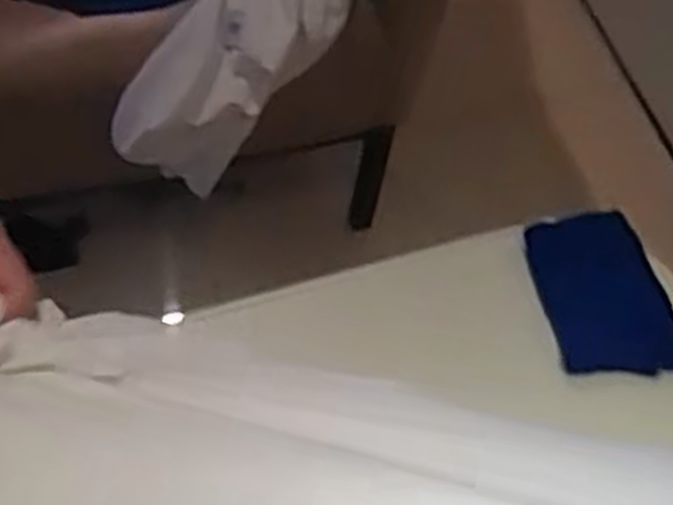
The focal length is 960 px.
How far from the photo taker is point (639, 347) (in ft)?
2.685

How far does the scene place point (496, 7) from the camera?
5.824 ft

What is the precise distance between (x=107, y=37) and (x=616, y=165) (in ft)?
3.161

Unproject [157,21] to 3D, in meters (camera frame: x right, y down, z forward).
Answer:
(-0.207, -0.260, 1.125)

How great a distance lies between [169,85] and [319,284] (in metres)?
0.401

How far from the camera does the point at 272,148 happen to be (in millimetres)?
1310

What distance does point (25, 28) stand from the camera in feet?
3.693

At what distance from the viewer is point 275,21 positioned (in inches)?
44.65

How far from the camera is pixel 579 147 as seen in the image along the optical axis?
1.757 meters

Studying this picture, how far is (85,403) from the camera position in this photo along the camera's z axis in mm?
366

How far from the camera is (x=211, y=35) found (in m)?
1.126

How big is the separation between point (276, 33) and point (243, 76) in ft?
0.195

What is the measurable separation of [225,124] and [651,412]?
0.573 m

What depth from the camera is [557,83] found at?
175.6 cm

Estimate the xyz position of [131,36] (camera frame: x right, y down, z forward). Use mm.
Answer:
(-237, -244, 1120)

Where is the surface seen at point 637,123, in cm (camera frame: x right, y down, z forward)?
(49.2, -20.6, 170.4)

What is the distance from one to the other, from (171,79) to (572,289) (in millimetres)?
529
